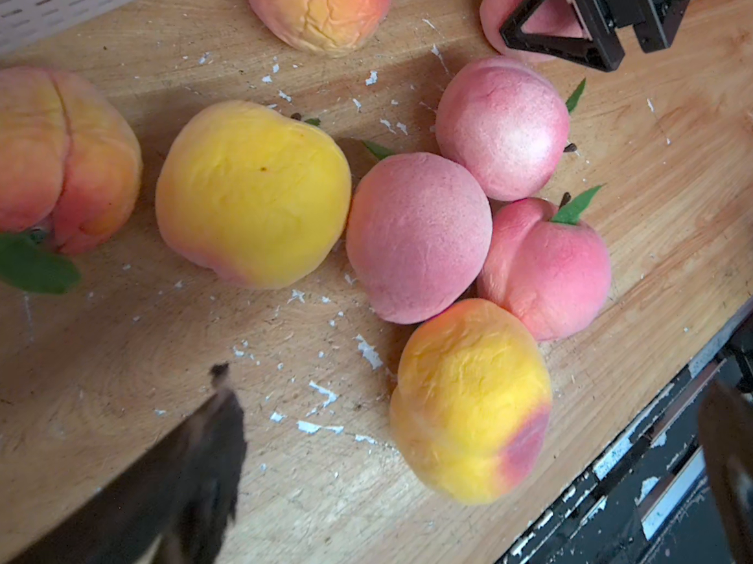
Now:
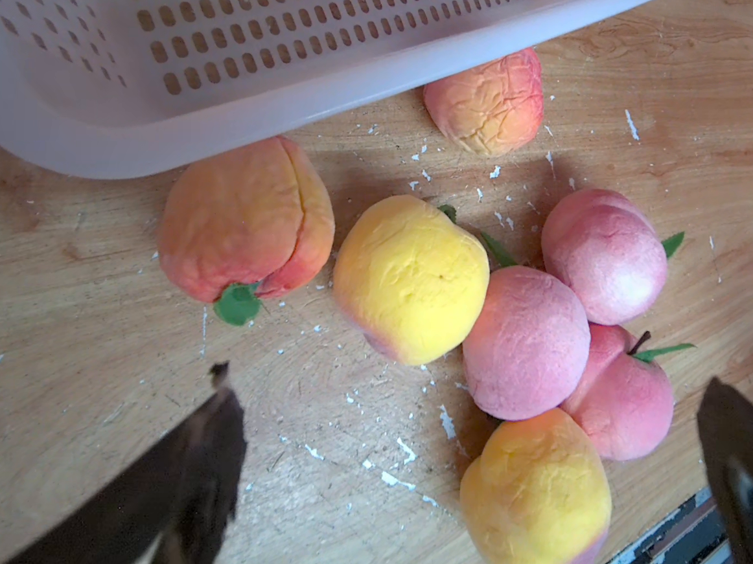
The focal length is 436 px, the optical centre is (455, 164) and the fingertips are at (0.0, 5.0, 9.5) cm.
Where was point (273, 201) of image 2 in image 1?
[9, 122]
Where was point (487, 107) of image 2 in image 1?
out of view
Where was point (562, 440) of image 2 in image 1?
[475, 324]
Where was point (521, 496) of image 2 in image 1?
[433, 394]
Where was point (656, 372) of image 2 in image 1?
[580, 229]
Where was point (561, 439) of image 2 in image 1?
[474, 324]
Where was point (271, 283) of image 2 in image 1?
[61, 230]
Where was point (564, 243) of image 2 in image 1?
[448, 121]
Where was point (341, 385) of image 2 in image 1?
[224, 339]
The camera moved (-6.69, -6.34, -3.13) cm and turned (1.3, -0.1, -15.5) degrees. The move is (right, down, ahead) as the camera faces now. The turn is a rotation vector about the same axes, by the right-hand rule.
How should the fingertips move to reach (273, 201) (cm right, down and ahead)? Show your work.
Same point in image 1: (9, 122)
Lens distortion: small
Corrected for the turn = (9, 122) rotated by (-1.3, 0.1, 15.5) degrees = (39, 15)
Parallax in x = 39 - 273 = -234 px
Pixels from centre = 39 - 455 = -416 px
Depth = (focal length * move right - pixels from centre * move ahead) / parallax = (436 * (-6.69) - (-416) * (-3.13)) / (-234) = (-2916.84 - 1302.08) / (-234) = -4218.92 / (-234) = 18.0 cm
Right of the camera = (x - centre x) * depth / focal length = (273 - 455) * 18.0 / 436 = -7.5 cm
Down from the camera = (y - centre y) * depth / focal length = (201 - 164) * 18.0 / 436 = 1.5 cm
From the fingertips = (right, down, depth) - fingertips = (-7.5, 1.5, 18.0) - (0.0, 5.0, 9.5) = (-7.5, -3.5, 8.5) cm
If I closed now, would that point be between the fingertips? no
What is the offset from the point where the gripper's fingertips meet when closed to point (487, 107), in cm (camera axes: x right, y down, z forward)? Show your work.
Same point in image 1: out of view, so can't triangulate
Estimated depth ~ 24.5 cm
Right of the camera ~ 1.8 cm
Down from the camera ~ -3.0 cm
From the fingertips = (right, down, depth) - fingertips = (1.8, -3.0, 24.5) - (0.0, 5.0, 9.5) = (1.8, -8.0, 15.0) cm
If I closed now, would that point be between the fingertips? no
